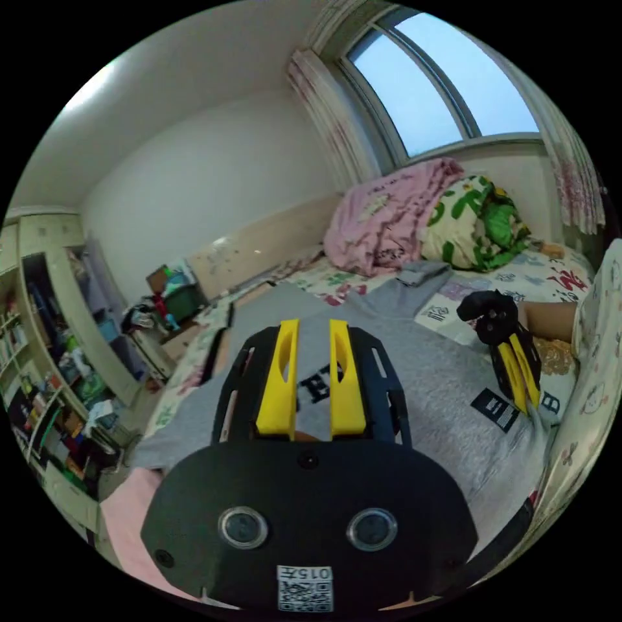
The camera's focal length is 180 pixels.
### How long would a straight line from point (253, 278) to point (444, 448) be in m? Use a full sentence.
The vector from point (253, 278) to point (444, 448) has a length of 2.287 m.

### Find the depth of point (299, 157). I need it in m. Use a full sentence.
From the lens, point (299, 157) is about 1.932 m away.

### how much deeper in the frame is point (180, 311) than point (440, 398)
I need it in m. Use a full sentence.
Compared with point (440, 398), point (180, 311) is farther from the lens by 1.556 m.

### Who is nearer to the camera, point (444, 448) or point (311, 399)? Use a full sentence.
Of point (311, 399) and point (444, 448), the one nearer the lens is point (444, 448).

### depth from camera for point (418, 400)
I need it in m. Use a full sentence.
Along the camera's viewing axis, point (418, 400) is 0.280 m out.

### Along the viewing direction, how far away is point (253, 278) in m? Use a full sentence.
Relative to the camera, point (253, 278) sits at a depth of 2.166 m.

### Say how far point (311, 399) is from point (299, 157). I need it in m. Use a full sentence.
The actual distance between point (311, 399) and point (299, 157) is close to 2.844 m.

